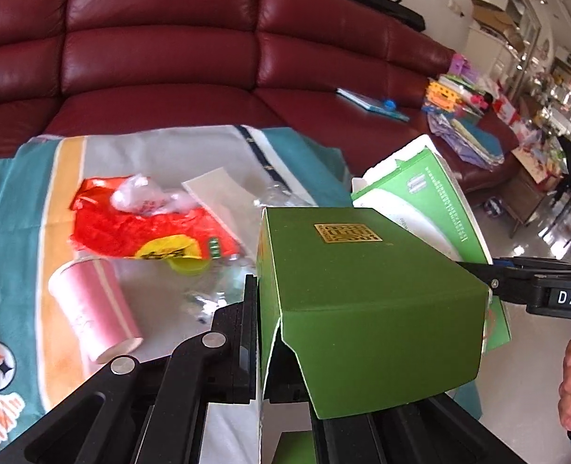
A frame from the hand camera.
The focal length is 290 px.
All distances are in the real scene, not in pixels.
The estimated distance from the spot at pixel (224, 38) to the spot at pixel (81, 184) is 830 mm.
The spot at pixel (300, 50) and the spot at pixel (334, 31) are 211 mm apart.
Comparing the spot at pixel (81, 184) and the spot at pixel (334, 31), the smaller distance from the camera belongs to the spot at pixel (81, 184).
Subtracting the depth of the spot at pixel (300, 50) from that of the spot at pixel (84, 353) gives -783 mm.
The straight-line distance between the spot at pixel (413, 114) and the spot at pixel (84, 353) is 1583 mm.
